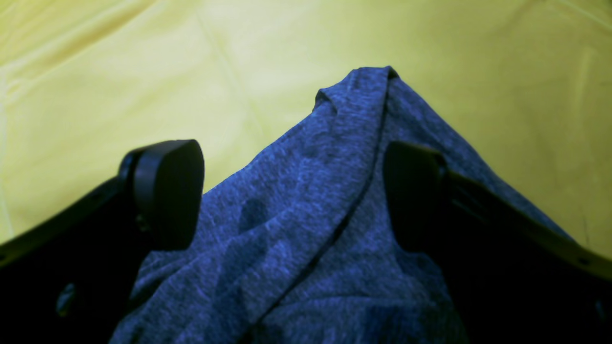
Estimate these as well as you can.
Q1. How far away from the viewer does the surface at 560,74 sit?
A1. 155 millimeters

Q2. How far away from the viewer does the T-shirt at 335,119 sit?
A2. 151 millimeters

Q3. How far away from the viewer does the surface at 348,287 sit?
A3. 139 millimeters

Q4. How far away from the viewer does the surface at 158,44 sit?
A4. 232 millimeters

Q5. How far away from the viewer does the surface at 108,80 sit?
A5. 236 millimeters

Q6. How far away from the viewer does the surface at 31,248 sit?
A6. 47 millimeters

